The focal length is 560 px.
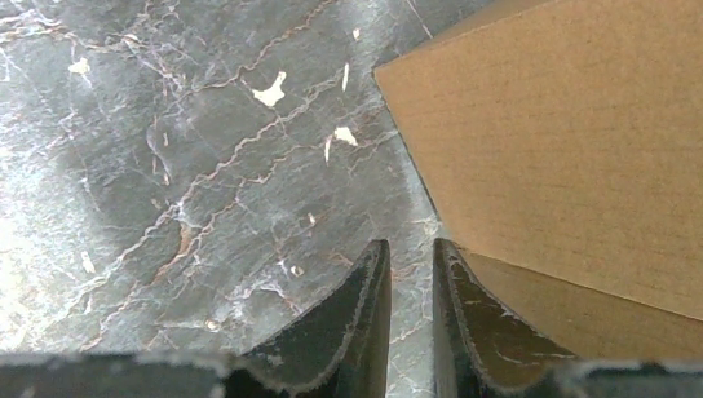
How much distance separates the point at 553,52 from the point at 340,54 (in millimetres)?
85

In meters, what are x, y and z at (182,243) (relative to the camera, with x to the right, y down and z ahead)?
(-0.044, 0.012, 0.154)

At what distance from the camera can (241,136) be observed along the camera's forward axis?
0.156 m

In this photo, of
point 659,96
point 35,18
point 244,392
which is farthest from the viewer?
point 35,18

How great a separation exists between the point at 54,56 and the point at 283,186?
2.49 inches

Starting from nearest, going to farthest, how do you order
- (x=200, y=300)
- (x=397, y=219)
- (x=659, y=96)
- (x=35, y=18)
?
(x=659, y=96) → (x=35, y=18) → (x=200, y=300) → (x=397, y=219)

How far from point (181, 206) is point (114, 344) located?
3.9 cm

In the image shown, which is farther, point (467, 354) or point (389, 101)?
point (389, 101)

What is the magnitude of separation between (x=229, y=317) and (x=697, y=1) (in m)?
0.136

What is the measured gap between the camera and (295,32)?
0.158 metres

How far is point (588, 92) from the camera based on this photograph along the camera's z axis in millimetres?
87

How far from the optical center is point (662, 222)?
0.278ft

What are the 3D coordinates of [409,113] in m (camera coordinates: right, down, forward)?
(0.017, -0.025, 0.159)

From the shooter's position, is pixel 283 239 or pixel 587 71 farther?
pixel 283 239

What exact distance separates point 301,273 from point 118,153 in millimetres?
59

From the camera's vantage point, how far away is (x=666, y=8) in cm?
6.7

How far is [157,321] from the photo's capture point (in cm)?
15.4

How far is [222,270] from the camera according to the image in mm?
159

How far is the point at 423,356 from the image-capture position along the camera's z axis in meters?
0.188

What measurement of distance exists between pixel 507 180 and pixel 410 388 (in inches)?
3.66

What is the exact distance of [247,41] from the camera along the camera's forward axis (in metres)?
0.153

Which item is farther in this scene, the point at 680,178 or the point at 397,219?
the point at 397,219

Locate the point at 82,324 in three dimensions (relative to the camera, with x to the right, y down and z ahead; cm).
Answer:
(-6.6, 3.1, 14.7)
